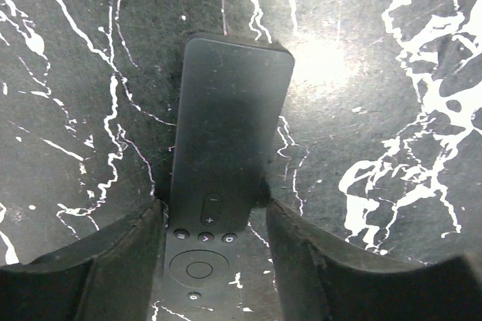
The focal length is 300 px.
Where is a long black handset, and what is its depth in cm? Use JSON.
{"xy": [236, 70], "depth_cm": 10.2}
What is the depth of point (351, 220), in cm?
16.4
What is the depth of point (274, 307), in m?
0.21
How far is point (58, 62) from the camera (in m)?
0.11
